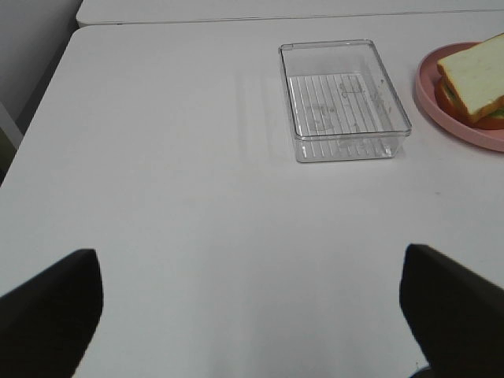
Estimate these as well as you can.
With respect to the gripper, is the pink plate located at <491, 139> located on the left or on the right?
Right

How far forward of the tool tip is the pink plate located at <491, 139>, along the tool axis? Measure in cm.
34.1 centimeters

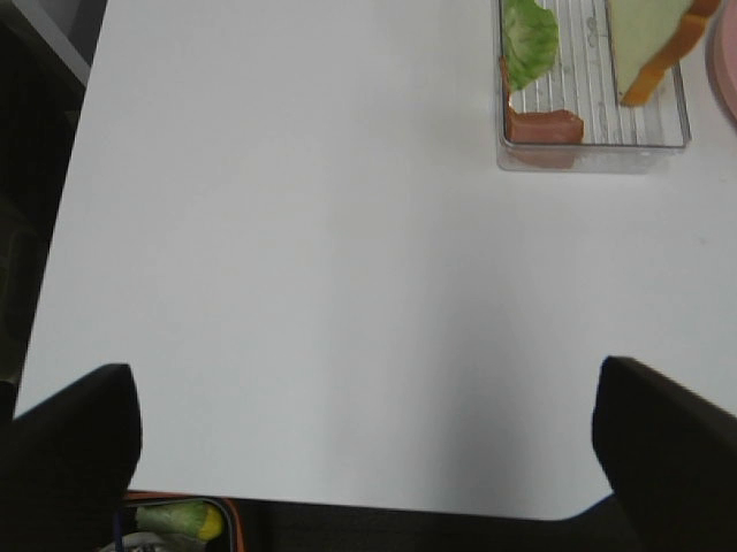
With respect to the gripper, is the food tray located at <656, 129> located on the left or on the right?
Right

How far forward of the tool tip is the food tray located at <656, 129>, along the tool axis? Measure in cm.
36.3 centimeters

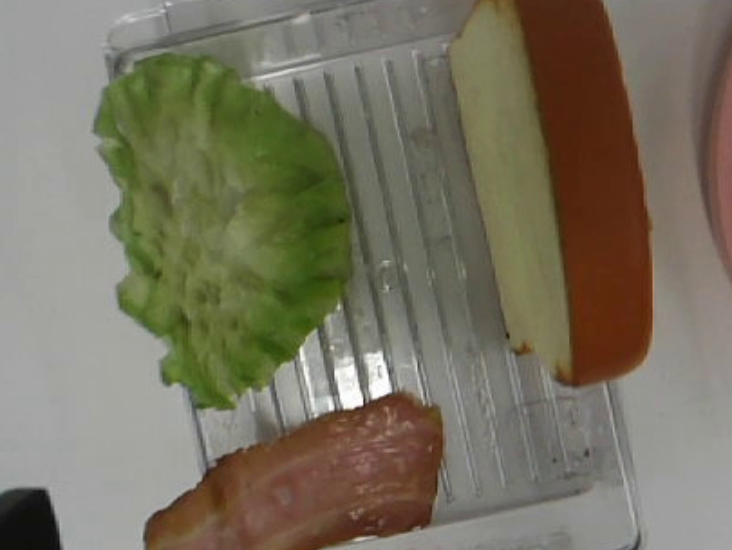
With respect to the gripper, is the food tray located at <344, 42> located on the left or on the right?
Left

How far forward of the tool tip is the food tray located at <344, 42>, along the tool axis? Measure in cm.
23.0 centimeters

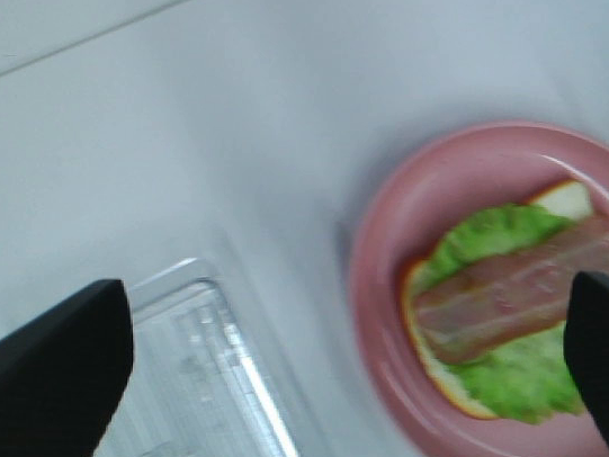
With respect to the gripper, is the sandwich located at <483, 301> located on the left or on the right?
Right

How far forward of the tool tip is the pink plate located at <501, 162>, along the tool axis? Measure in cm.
21.5 centimeters

